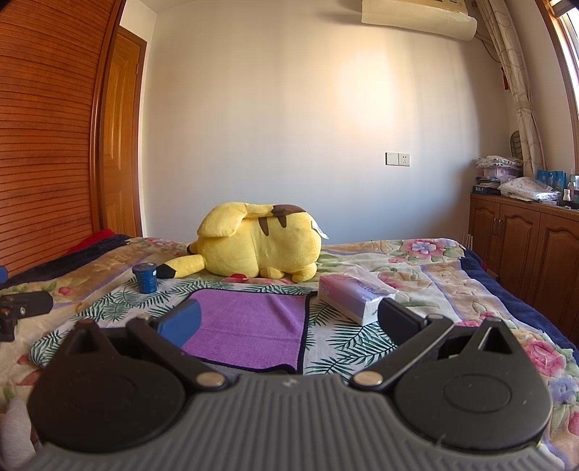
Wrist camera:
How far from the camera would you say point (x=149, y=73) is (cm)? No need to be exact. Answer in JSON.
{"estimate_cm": 165}
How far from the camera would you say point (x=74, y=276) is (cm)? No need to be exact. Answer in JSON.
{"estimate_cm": 60}
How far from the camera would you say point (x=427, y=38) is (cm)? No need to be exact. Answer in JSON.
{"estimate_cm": 136}
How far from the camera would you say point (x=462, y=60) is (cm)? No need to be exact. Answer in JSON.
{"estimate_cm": 135}
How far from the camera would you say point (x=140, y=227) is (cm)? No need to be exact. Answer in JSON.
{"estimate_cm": 187}
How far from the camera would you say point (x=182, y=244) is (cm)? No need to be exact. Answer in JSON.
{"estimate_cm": 109}
